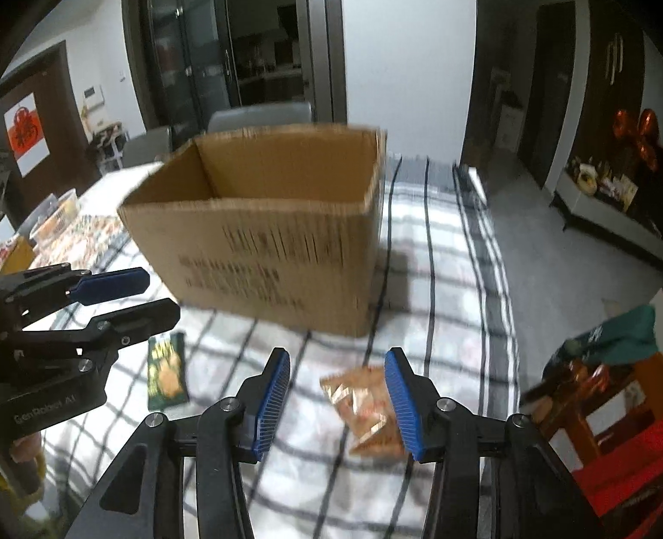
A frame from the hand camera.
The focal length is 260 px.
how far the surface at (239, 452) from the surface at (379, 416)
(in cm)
12.5cm

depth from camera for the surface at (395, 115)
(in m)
1.113m

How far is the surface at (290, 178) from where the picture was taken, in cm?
29.2cm

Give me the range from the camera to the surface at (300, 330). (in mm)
260mm

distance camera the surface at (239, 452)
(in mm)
62mm

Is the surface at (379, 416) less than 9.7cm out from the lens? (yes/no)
No

